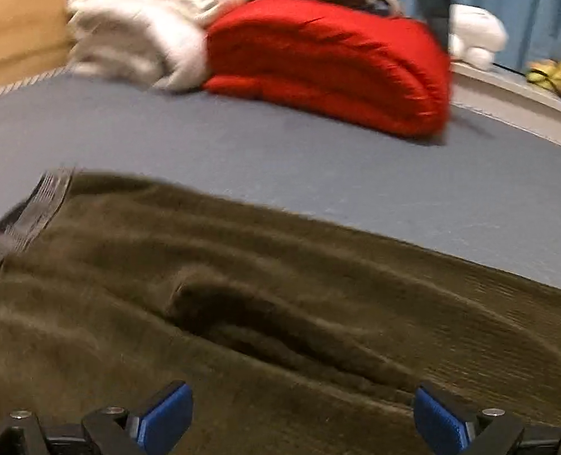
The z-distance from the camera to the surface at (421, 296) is 38 centimetres.
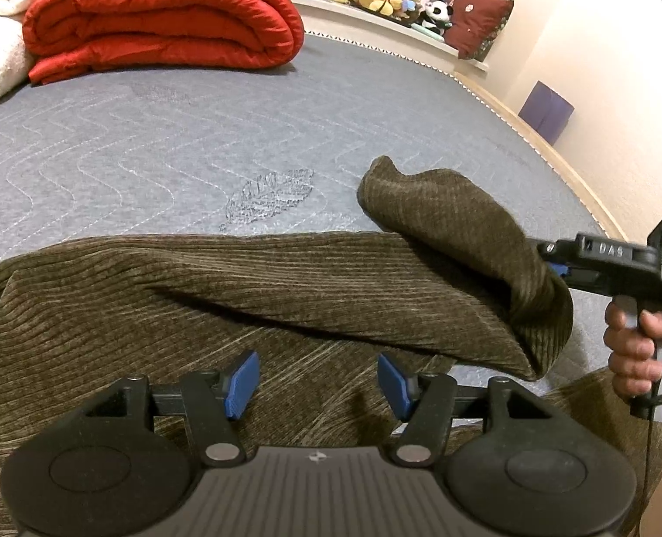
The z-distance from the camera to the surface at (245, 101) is 48 centimetres.
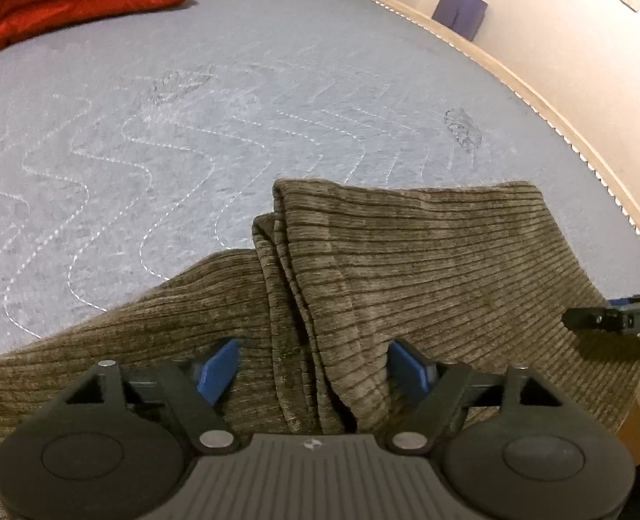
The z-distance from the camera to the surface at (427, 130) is 38 centimetres.
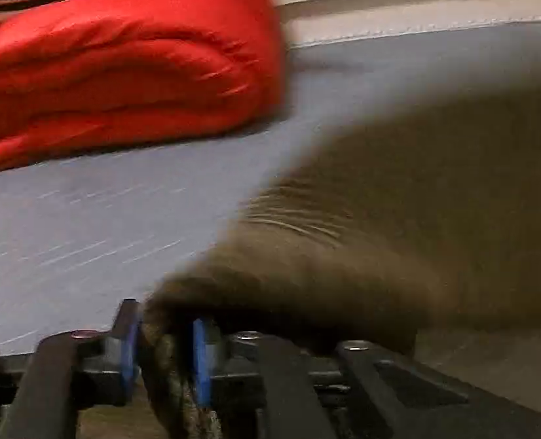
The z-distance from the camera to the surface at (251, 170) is 64 centimetres.
